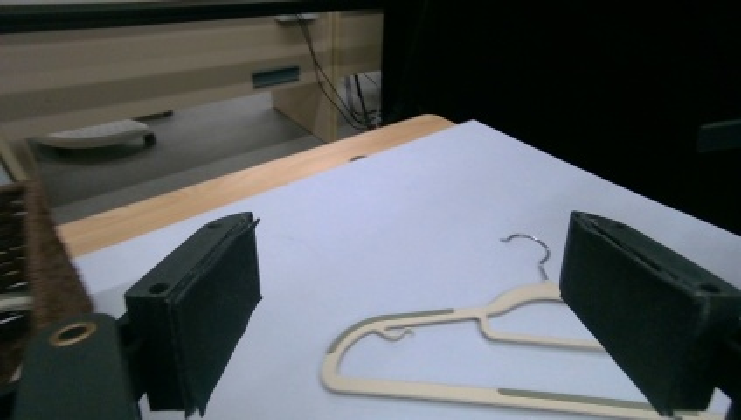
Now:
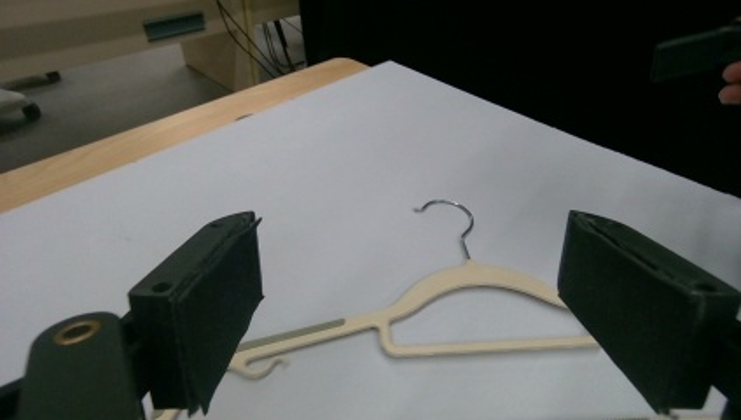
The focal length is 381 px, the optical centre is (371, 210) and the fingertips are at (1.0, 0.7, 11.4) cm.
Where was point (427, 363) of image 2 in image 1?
[517, 348]
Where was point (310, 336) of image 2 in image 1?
[429, 318]
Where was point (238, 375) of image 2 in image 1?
[381, 336]
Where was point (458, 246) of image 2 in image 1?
[538, 270]
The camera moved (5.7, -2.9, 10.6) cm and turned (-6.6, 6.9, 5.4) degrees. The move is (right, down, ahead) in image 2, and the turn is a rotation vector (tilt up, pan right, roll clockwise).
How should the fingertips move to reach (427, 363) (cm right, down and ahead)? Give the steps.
Same point in image 1: (517, 348)
Lens distortion: small
With the camera's turn undone = (517, 348) rotated by (6.6, -6.9, -5.4) degrees = (472, 285)
Disparity in y = 285 - 363 = -78 px
Pixels from centre = 285 - 210 = 75 px
Depth = (focal length * move down - pixels from centre * move ahead) / disparity = (381 * (-2.9) - 75 * 10.6) / (-78) = (-1104.9 - 795) / (-78) = -1899.9 / (-78) = 24.4 cm
Right of the camera = (x - centre x) * depth / focal length = (427 - 371) * 24.4 / 381 = 3.6 cm
Down from the camera = (y - centre y) * depth / focal length = (363 - 210) * 24.4 / 381 = 9.8 cm
From the fingertips = (right, down, depth) - fingertips = (3.6, 9.8, 24.4) - (1.0, 0.7, 11.4) = (2.6, 9.1, 13.0) cm
If I closed now, would that point be between the fingertips? no
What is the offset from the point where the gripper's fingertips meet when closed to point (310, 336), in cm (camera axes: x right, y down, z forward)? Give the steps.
Same point in image 1: (429, 318)
Lens distortion: small
With the camera's turn undone = (429, 318) rotated by (6.6, -6.9, -5.4) degrees = (389, 267)
Disparity in x = 389 - 310 = 79 px
Pixels from centre = 389 - 371 = 18 px
Depth = (focal length * move right - pixels from centre * move ahead) / disparity = (381 * 5.7 - 18 * 10.6) / 79 = (2171.7 - 190.8) / 79 = 1980.9 / 79 = 25.1 cm
Right of the camera = (x - centre x) * depth / focal length = (310 - 371) * 25.1 / 381 = -4.0 cm
Down from the camera = (y - centre y) * depth / focal length = (336 - 210) * 25.1 / 381 = 8.3 cm
From the fingertips = (right, down, depth) - fingertips = (-4.0, 8.3, 25.1) - (1.0, 0.7, 11.4) = (-5.0, 7.6, 13.7) cm
If I closed now, would that point be between the fingertips? no
